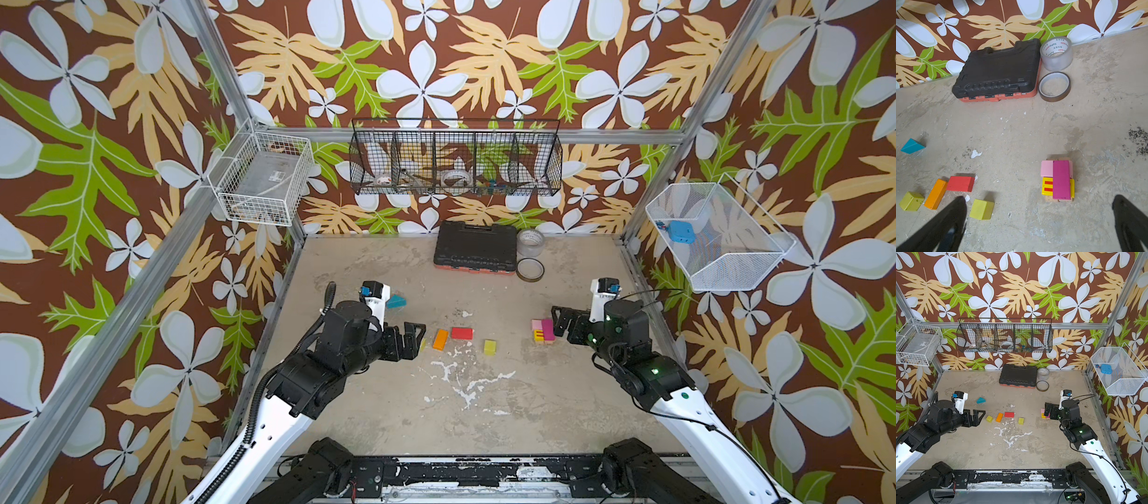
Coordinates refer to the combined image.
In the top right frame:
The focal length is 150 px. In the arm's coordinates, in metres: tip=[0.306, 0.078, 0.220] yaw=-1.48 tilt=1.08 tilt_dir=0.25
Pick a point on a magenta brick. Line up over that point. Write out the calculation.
Magenta brick: pixel (1061, 179)
Spot straight below the gripper: (1070, 218)
Error right in the picture ~ -0.003 m
Error up in the picture ~ 0.052 m
Picture right, in the arm's axes = (cos(yaw), sin(yaw)) = (cos(-1.48), sin(-1.48)) = (0.091, -0.996)
Picture up, in the arm's axes = (-sin(yaw), cos(yaw)) = (0.996, 0.091)
Move = error right * picture right + error up * picture up = -0.003 * (0.091, -0.996) + 0.052 * (0.996, 0.091) = (0.052, 0.008) m
Goal = tip + move = (0.306, 0.078) + (0.052, 0.008) = (0.358, 0.086) m
Length of the move = sqrt(0.052**2 + 0.008**2) = 0.053 m
Lined up to begin with (within 0.02 m)? 0.053 >= 0.02, so no
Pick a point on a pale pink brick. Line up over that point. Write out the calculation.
Pale pink brick: pixel (1046, 168)
Spot straight below the gripper: (1070, 218)
Error right in the picture ~ -0.032 m
Error up in the picture ~ 0.075 m
Picture right, in the arm's axes = (cos(yaw), sin(yaw)) = (cos(-1.48), sin(-1.48)) = (0.091, -0.996)
Picture up, in the arm's axes = (-sin(yaw), cos(yaw)) = (0.996, 0.091)
Move = error right * picture right + error up * picture up = -0.032 * (0.091, -0.996) + 0.075 * (0.996, 0.091) = (0.072, 0.039) m
Goal = tip + move = (0.306, 0.078) + (0.072, 0.039) = (0.378, 0.117) m
Length of the move = sqrt(0.072**2 + 0.039**2) = 0.082 m
Lined up to begin with (within 0.02 m)? 0.082 >= 0.02, so no
